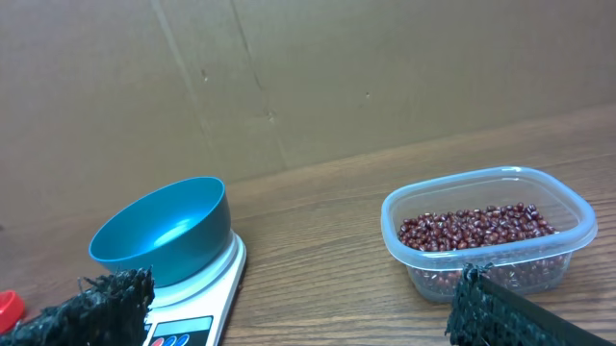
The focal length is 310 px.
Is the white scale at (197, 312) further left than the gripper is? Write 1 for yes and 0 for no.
1
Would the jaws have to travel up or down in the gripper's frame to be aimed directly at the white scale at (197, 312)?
down
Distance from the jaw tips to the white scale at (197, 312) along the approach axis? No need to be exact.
16 centimetres
